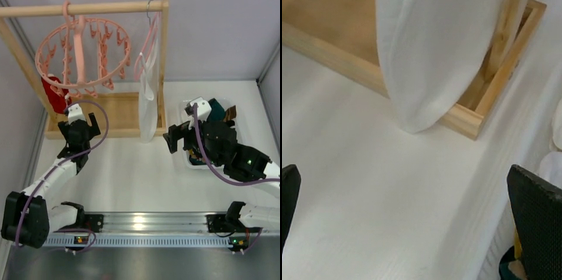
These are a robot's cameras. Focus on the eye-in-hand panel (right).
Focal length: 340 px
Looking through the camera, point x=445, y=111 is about 0.451 m away.
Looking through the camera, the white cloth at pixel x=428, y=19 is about 0.311 m away.
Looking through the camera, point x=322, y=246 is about 0.441 m away.
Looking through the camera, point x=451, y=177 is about 0.471 m away.
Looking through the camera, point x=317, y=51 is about 0.514 m away.
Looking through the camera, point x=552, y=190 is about 0.115 m away.
